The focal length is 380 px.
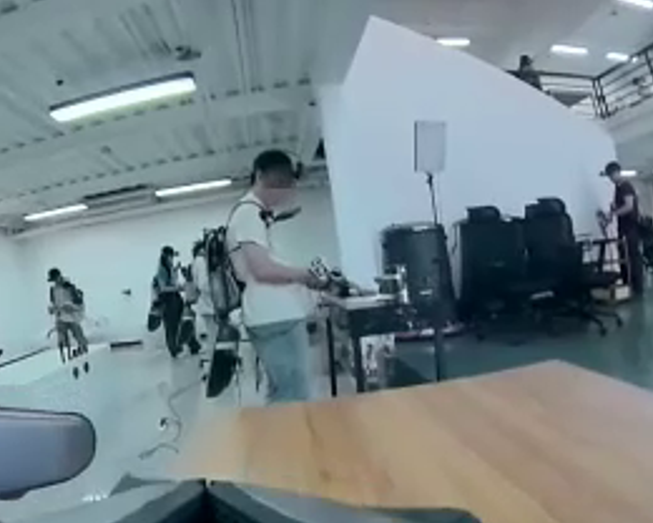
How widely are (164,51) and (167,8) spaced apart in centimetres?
51.8

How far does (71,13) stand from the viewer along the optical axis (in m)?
1.660

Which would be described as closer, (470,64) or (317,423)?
(317,423)

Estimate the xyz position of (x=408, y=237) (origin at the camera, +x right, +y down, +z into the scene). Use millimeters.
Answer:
(755, -222, 3639)

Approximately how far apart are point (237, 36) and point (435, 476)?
3.107 metres

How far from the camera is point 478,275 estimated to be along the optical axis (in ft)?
11.976

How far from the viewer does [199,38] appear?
261.0 cm

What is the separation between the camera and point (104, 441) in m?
2.339

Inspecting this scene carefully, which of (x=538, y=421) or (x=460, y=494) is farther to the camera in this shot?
(x=538, y=421)

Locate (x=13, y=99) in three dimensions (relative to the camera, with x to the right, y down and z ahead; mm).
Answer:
(-2572, -1523, 2448)

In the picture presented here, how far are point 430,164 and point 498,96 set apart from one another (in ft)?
7.331

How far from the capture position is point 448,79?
4300 millimetres

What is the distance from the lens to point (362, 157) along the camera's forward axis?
3783 mm

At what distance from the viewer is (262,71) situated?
3.359 metres

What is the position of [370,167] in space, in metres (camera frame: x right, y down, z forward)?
(0.442, -0.914, 3.806)

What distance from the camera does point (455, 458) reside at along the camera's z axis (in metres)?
0.613

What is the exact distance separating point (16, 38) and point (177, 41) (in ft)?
3.918

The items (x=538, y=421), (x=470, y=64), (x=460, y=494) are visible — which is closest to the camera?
(x=460, y=494)

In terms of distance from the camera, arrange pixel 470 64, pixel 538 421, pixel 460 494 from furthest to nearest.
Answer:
pixel 470 64, pixel 538 421, pixel 460 494

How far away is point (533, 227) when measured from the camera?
12.020ft

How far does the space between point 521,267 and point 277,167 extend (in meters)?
2.820

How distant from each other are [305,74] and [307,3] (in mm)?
1106
